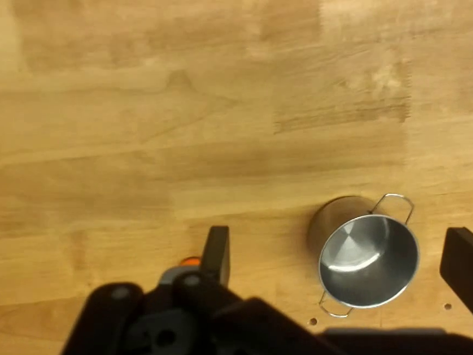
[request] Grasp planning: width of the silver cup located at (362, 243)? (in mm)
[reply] 105
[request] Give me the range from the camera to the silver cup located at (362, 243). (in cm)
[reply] 43
